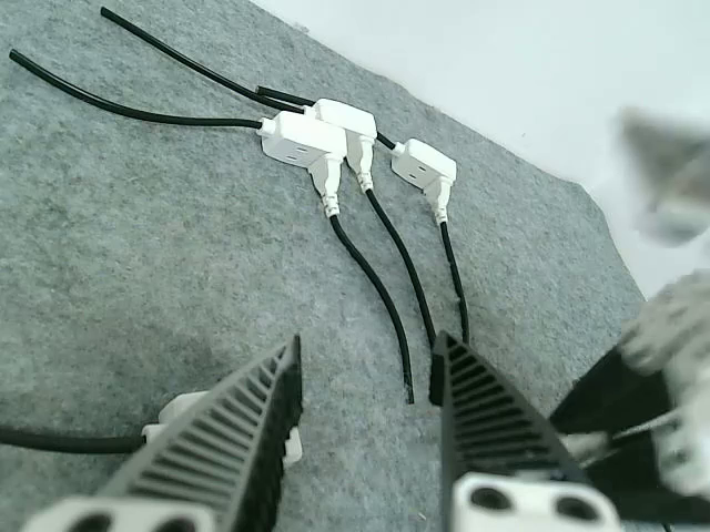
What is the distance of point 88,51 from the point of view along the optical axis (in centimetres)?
27.3

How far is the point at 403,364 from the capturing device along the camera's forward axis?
29.1 cm

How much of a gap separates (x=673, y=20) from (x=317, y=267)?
1.694 ft

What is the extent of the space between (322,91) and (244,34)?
73mm

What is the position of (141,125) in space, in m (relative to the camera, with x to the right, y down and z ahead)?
(-0.112, -0.076, 0.267)

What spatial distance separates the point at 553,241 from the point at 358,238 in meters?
0.318

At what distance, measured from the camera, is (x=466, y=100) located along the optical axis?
0.566 metres

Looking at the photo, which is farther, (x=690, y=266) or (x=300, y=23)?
(x=690, y=266)

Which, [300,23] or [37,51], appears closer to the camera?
[37,51]

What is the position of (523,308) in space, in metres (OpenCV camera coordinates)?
(0.146, 0.035, 0.428)

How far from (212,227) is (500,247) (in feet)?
0.976

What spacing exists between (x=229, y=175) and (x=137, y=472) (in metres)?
0.230

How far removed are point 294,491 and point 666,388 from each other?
148 mm

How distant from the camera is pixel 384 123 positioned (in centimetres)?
45.8

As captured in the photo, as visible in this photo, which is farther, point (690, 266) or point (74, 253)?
point (690, 266)

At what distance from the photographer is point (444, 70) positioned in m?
0.526

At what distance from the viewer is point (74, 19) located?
0.280 m

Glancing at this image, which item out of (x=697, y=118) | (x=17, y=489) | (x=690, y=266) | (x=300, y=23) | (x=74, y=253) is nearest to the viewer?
(x=17, y=489)

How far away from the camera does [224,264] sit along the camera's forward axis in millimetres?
251

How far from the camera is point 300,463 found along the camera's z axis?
21.7 cm

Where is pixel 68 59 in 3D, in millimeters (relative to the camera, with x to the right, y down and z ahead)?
(-148, -109, 261)

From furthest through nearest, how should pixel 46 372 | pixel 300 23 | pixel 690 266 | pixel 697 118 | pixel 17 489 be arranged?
pixel 697 118 > pixel 690 266 > pixel 300 23 > pixel 46 372 > pixel 17 489

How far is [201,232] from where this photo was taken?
0.253 m
